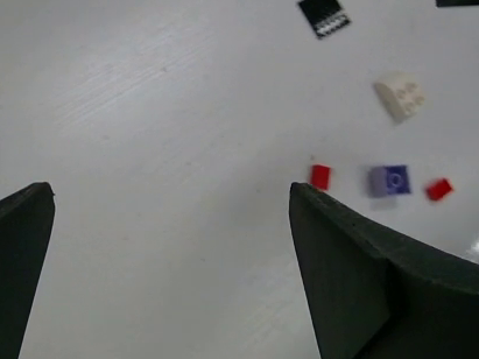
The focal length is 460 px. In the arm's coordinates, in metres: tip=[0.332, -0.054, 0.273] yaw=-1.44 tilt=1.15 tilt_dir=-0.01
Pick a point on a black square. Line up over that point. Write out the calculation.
Black square: at (323, 9)
Where the gripper would land: (95, 232)
Gap right in the picture ≈ 0.241 m
Gap up in the picture ≈ 0.243 m
Picture right, in the arm's axes = (cos(yaw), sin(yaw)) = (cos(-1.44), sin(-1.44)) = (0.130, -0.991)
Picture up, in the arm's axes = (-sin(yaw), cos(yaw)) = (0.991, 0.130)
Move = gap right × picture right + gap up × picture up = 0.241 × (0.130, -0.991) + 0.243 × (0.991, 0.130) = (0.272, -0.207) m
Goal = tip + move = (0.332, -0.054) + (0.272, -0.207) = (0.604, -0.261) m
Distance to move = √(0.272² + (-0.207)²) = 0.342 m
Lined up to begin with (within 0.02 m)? 0.342 ≥ 0.02, so no
